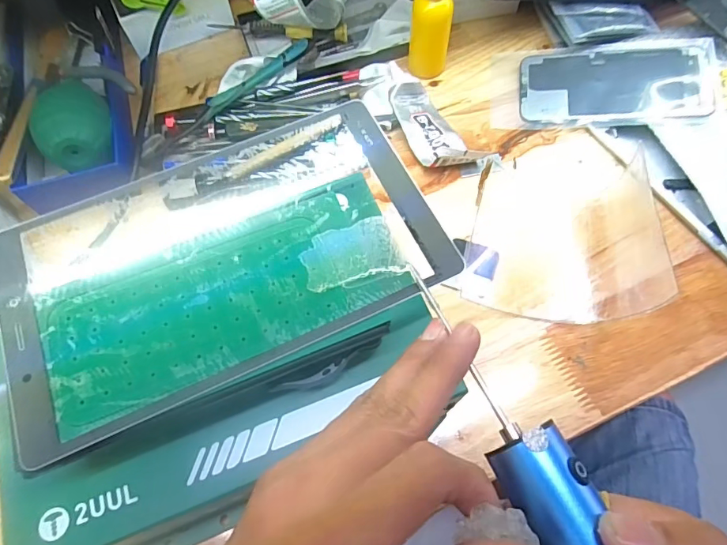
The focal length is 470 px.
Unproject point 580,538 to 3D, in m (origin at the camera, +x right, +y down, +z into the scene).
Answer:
(0.075, 0.092, 0.163)

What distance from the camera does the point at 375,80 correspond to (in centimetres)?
42.2

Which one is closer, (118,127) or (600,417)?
(600,417)

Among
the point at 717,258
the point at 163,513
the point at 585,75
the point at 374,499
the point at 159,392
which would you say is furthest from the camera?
the point at 585,75

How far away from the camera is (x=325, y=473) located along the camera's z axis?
0.500 ft

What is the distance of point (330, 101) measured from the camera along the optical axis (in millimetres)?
421

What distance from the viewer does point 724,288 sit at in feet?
1.163

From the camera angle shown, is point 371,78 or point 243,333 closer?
point 243,333

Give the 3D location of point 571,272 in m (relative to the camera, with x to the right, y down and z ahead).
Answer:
(0.158, 0.000, 0.356)

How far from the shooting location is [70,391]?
200 mm

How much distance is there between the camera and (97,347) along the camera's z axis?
0.681 ft

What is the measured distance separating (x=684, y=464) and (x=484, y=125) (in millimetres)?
405

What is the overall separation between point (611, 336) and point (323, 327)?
0.239 m

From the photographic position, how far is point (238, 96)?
404mm

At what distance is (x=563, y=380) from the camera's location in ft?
1.095

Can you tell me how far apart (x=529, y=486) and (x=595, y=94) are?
37.0 centimetres

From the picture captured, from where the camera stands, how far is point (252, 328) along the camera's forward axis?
0.693 feet

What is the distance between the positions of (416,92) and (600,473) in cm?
43.3

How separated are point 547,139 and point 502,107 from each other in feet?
0.167

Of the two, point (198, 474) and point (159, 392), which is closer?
point (159, 392)

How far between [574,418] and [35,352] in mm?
320

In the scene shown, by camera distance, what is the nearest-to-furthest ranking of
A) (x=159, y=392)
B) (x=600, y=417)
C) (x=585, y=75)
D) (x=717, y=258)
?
1. (x=159, y=392)
2. (x=600, y=417)
3. (x=717, y=258)
4. (x=585, y=75)

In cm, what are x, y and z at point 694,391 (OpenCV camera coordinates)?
(74.8, 26.9, 105.7)
